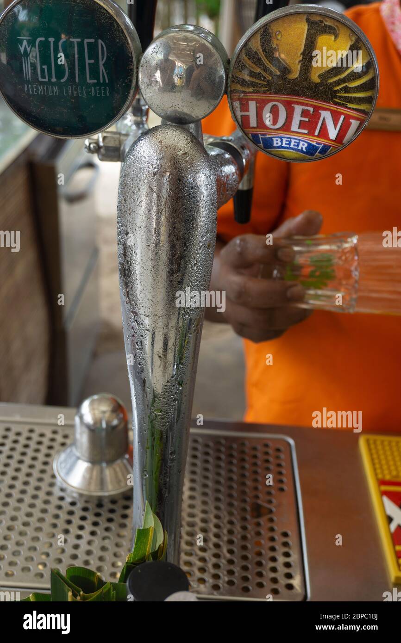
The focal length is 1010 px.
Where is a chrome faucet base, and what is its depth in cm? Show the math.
Pixel: (156, 312)
Endpoints: (168, 125), (168, 559)
Size in the image = 559 − 125 = 434 px
Physical size ≈ 27.5 cm
Distance = focal length × physical size / size in the image = 1010 × 27.5 / 434 = 64.0 cm
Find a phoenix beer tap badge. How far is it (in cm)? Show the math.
Pixel: (303, 83)
Endpoints: (275, 156), (329, 9)
Size in the image = √((329 − 275)² + (156 − 9)²) = 157 px
Physical size ≈ 9.5 cm
Distance = focal length × physical size / size in the image = 1010 × 9.5 / 157 = 61.1 cm
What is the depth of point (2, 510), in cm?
88.4
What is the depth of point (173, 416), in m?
0.693
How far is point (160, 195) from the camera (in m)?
0.615
